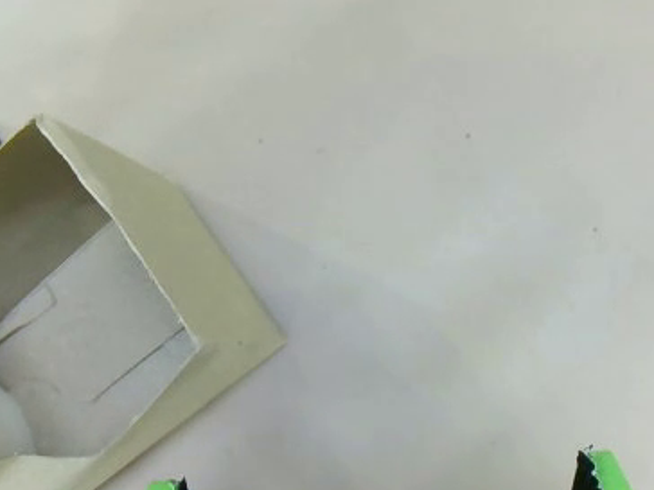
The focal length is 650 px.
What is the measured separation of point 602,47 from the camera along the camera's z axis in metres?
0.24

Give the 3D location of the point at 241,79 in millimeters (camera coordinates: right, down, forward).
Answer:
(-36, -70, 266)

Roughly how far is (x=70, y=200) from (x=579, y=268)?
0.620 ft

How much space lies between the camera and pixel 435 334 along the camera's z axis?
0.24 metres

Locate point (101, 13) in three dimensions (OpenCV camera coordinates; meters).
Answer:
(-0.106, -0.112, 0.285)

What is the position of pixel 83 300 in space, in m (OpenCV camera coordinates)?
(-0.103, 0.022, 0.263)

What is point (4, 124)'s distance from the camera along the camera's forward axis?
285mm

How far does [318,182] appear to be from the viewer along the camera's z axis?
0.25m

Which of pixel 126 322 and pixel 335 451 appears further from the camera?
pixel 126 322

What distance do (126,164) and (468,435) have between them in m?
0.15

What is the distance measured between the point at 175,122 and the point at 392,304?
0.12 metres

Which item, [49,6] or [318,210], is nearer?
[318,210]

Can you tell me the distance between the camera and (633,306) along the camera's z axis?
224 millimetres

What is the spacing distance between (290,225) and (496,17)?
120 mm

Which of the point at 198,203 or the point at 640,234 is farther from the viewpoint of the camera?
the point at 198,203

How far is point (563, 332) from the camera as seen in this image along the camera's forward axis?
0.23 metres

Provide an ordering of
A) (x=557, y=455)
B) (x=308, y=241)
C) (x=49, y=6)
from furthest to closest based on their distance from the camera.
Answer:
(x=49, y=6) → (x=308, y=241) → (x=557, y=455)

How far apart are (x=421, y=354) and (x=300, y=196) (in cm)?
7.6

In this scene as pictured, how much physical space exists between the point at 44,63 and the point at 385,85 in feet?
0.54

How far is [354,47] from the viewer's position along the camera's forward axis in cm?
26.0

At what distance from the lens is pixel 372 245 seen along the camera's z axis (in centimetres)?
24.5

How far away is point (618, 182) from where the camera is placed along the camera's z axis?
9.17 inches

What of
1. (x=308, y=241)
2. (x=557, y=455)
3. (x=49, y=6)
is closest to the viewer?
(x=557, y=455)
